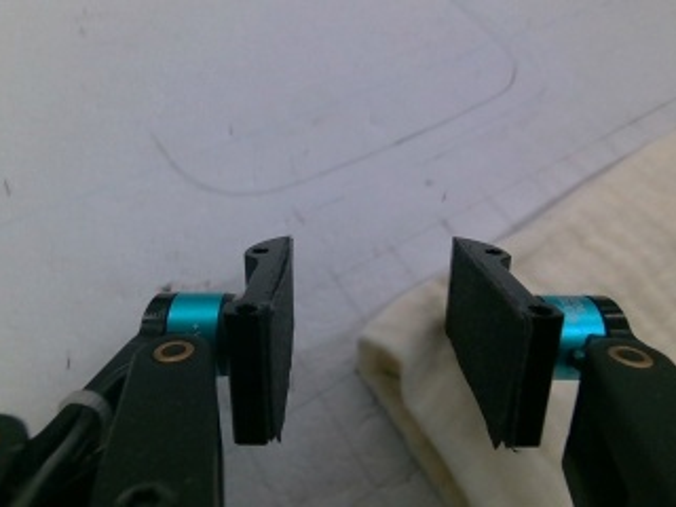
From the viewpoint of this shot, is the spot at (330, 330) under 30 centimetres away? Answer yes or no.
yes
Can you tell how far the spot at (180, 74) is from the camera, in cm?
15.9 centimetres
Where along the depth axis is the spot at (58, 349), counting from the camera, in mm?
107 millimetres
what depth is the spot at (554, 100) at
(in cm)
17.9 centimetres
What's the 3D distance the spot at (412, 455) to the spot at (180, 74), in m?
0.141 metres
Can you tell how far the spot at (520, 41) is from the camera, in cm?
19.7 centimetres
